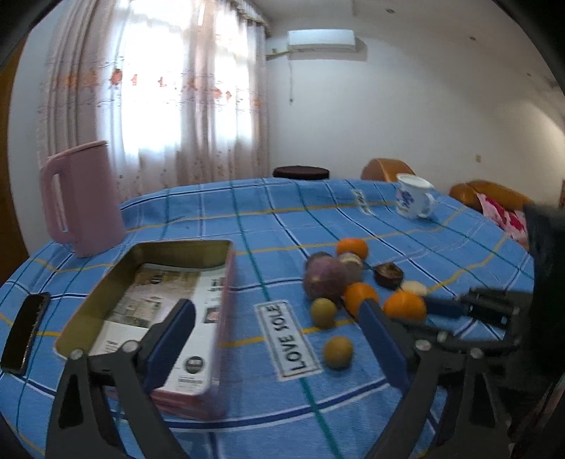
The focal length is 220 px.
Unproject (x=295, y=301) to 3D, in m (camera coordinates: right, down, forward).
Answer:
(0.021, 0.066, 0.231)

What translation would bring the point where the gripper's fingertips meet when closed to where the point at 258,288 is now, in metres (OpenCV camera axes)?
(-0.021, 0.021, 0.121)

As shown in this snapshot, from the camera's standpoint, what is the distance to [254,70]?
5.902 ft

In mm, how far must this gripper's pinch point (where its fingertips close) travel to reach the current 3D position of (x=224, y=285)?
70

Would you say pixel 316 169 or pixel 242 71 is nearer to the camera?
pixel 242 71

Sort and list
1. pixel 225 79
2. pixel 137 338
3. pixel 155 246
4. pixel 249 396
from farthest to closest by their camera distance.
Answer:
pixel 225 79, pixel 155 246, pixel 137 338, pixel 249 396

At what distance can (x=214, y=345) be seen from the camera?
127 mm

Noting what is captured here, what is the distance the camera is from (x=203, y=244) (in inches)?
10.37

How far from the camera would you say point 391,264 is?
25.0 centimetres

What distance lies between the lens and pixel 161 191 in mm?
474

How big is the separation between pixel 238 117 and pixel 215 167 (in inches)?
27.21

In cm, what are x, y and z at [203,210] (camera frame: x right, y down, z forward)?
(-16.0, -6.8, 45.3)

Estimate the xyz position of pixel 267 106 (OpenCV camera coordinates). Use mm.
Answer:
(-105, -1602, 2204)

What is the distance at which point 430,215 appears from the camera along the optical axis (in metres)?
0.461

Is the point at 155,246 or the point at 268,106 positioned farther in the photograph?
the point at 268,106

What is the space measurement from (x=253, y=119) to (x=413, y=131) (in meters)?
1.891

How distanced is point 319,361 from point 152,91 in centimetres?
143.0

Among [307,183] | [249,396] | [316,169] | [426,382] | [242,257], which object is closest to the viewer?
[426,382]

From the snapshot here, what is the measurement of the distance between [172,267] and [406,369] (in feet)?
0.960

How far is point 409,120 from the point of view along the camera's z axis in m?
1.913

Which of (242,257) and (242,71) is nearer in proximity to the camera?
(242,257)

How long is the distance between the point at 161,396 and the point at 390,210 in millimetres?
589

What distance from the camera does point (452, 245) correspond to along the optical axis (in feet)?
1.096

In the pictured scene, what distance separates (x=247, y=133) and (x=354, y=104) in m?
1.306

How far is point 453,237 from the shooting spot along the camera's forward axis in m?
0.361

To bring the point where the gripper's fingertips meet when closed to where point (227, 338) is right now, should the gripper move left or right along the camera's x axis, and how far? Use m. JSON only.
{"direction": "left", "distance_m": 0.043}

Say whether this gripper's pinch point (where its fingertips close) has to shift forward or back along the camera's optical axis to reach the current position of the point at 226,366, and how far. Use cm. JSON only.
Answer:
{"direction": "forward", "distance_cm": 2.6}
